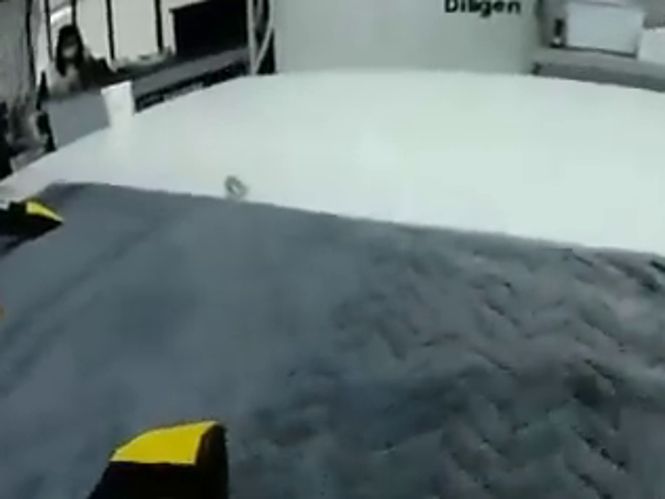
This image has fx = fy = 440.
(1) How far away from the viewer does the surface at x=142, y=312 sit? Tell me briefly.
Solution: Measured from the camera, the surface at x=142, y=312 is 0.257 m away.
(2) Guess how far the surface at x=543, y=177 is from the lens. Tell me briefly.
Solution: From the viewpoint of this photo, the surface at x=543, y=177 is 0.356 m away.
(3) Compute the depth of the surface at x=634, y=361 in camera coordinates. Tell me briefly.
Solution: Along the camera's viewing axis, the surface at x=634, y=361 is 0.161 m out.
